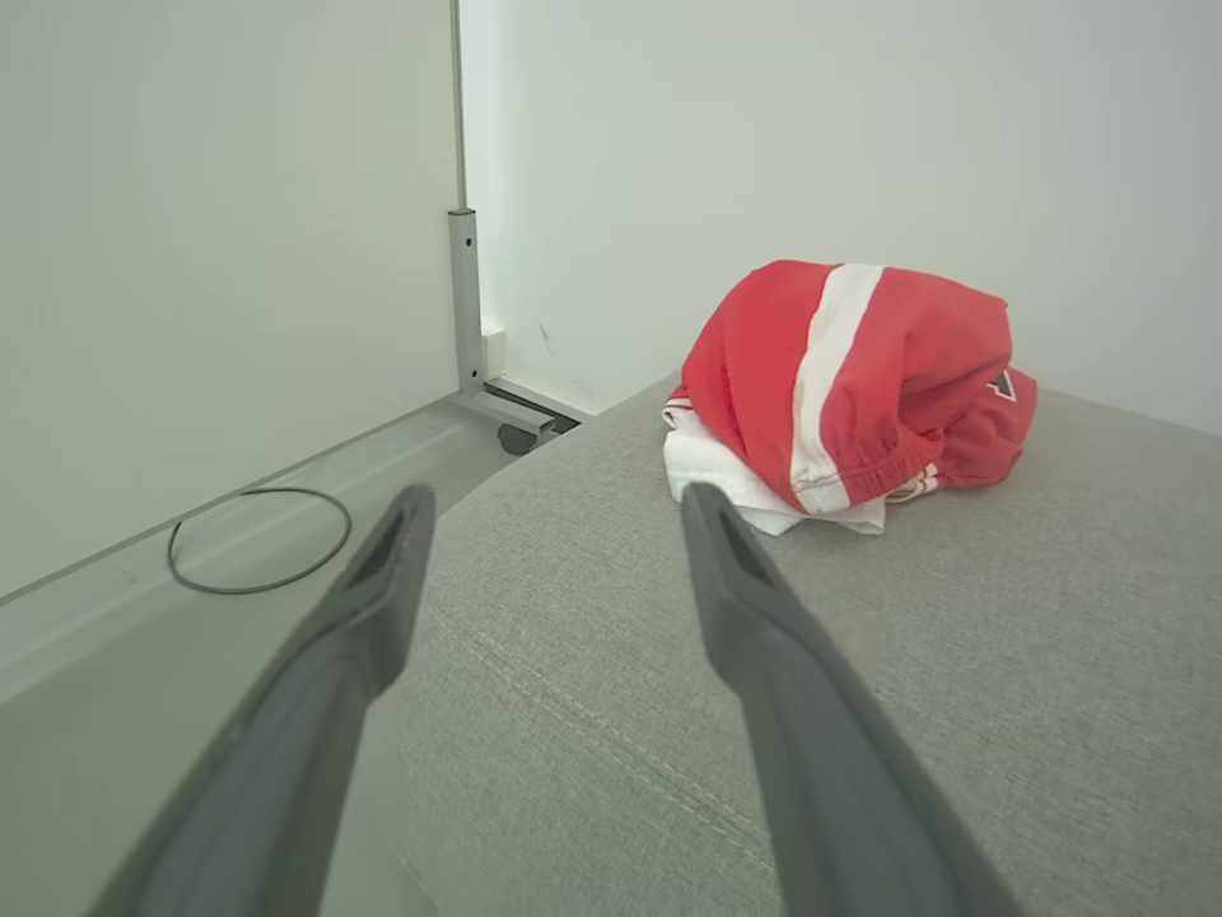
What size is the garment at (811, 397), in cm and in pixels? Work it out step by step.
Physical span ≈ 20.6 cm
Edge pixels: (671, 397), (1035, 397)
Apparent span = 1035 - 671 = 364 px
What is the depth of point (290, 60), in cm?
67.3
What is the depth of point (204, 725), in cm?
60.1
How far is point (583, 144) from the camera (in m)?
0.849
